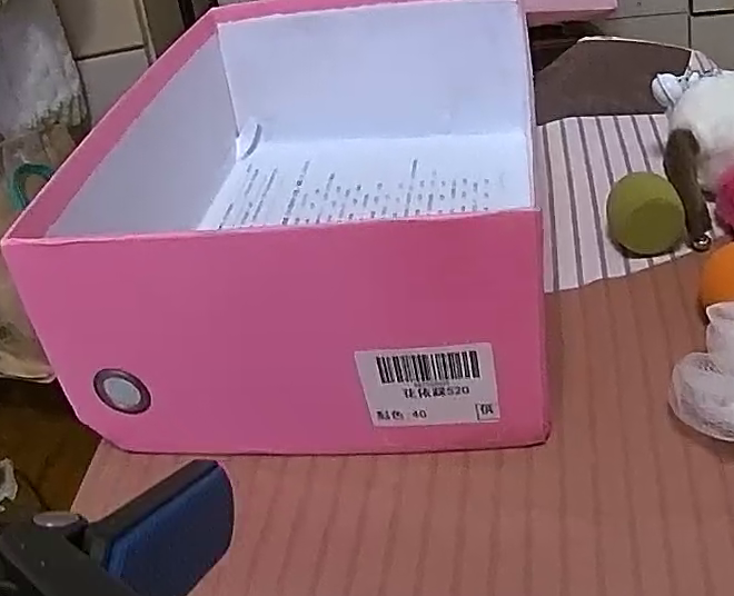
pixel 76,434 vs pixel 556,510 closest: pixel 556,510
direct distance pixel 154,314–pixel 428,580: 13.8 centimetres
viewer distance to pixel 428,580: 27.9 centimetres
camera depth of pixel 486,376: 29.9 centimetres
